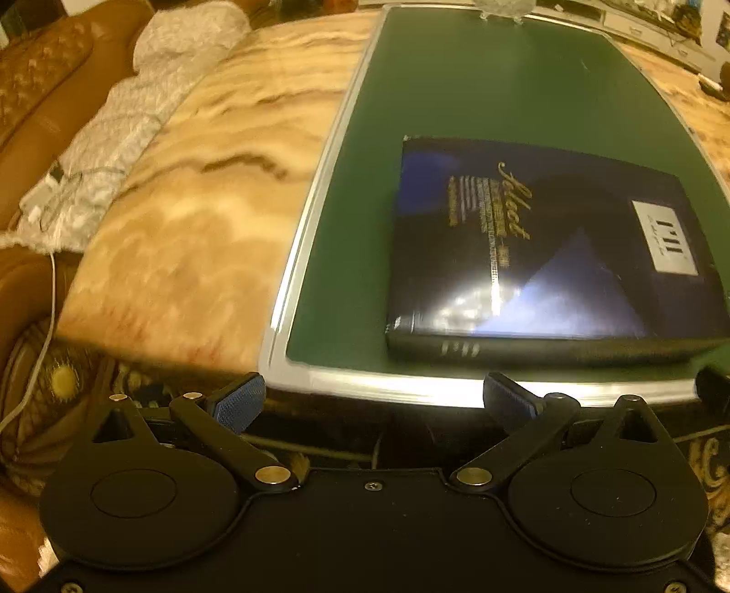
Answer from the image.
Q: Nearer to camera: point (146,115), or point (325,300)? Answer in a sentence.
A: Point (325,300) is closer.
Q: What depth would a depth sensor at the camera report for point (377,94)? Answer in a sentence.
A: That's 39.1 cm.
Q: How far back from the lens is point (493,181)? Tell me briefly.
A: About 22.0 cm from the camera.
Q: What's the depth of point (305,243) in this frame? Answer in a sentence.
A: That's 28.8 cm.
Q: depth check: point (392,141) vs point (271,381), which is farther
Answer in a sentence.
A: Point (392,141), it's more distant.
